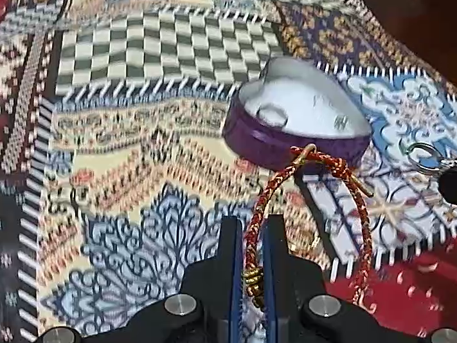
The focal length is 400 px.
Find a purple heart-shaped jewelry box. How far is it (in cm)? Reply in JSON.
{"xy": [294, 107], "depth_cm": 28.4}
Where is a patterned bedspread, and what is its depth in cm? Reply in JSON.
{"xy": [34, 168], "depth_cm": 21.7}
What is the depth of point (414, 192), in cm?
27.0
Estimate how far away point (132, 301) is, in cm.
18.2
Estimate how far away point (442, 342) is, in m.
0.064
